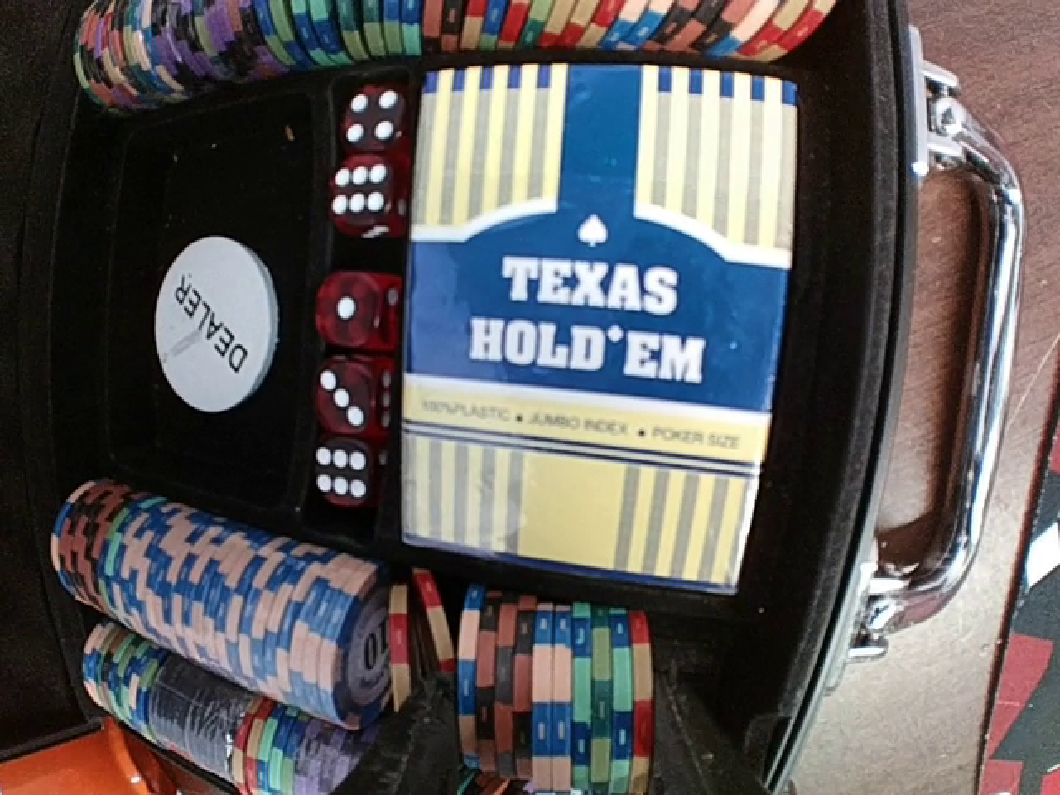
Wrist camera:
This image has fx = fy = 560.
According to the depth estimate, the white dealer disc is 0.13 metres from the camera.
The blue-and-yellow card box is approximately 0.06 metres in width.
